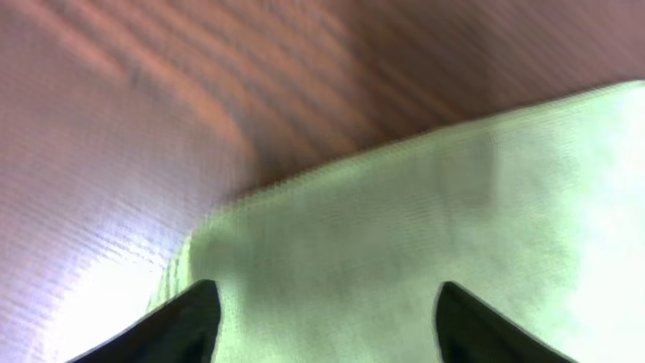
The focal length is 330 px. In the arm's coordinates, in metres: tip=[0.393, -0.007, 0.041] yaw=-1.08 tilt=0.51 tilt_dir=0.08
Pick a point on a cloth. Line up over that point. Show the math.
Cloth: at (494, 205)
Going straight down, the gripper lands at: (297, 259)
Error right in the image ≈ 0.097 m
Error up in the image ≈ 0.023 m
Image right, in the arm's axes = (cos(yaw), sin(yaw)) = (cos(-1.08), sin(-1.08)) = (0.471, -0.882)
Image up, in the arm's axes = (-sin(yaw), cos(yaw)) = (0.882, 0.471)
Move = error right × image right + error up × image up = 0.097 × (0.471, -0.882) + 0.023 × (0.882, 0.471) = (0.066, -0.075) m
New position = tip + move = (0.393, -0.007) + (0.066, -0.075) = (0.459, -0.082) m
Distance to move = √(0.066² + (-0.075)²) = 0.100 m
Lined up already (within 0.02 m)? 0.100 ≥ 0.02, so no
